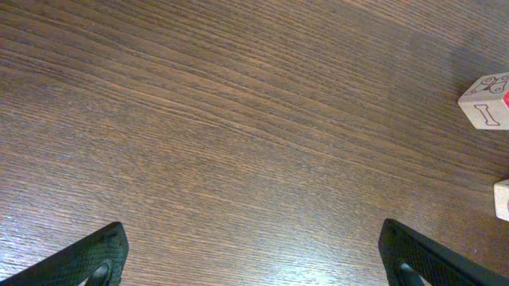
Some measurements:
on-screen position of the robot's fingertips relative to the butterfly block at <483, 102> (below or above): Below.
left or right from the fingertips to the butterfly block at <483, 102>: Right.
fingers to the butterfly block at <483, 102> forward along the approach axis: 0.100 meters.
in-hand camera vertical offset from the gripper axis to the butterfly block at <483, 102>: 0.021 meters up.
